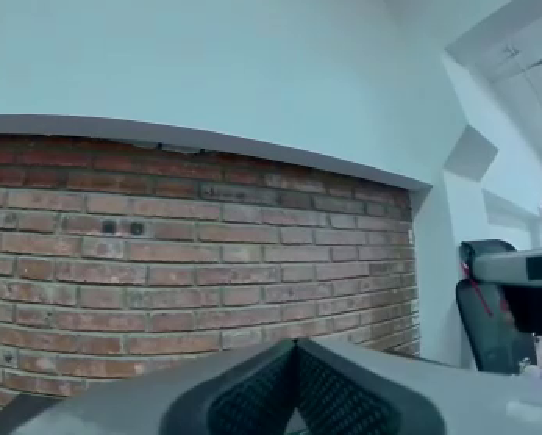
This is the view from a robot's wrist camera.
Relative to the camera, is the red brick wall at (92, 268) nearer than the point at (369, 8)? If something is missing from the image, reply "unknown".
yes

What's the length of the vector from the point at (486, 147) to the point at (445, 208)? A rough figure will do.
410 millimeters

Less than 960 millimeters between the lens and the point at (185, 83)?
yes

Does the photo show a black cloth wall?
no

